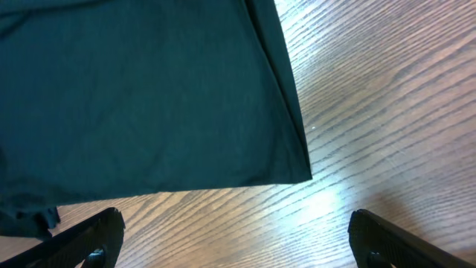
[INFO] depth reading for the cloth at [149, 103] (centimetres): 26.7
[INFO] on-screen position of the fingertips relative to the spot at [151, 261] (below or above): above
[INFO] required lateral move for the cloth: left
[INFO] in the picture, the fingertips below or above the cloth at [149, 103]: below
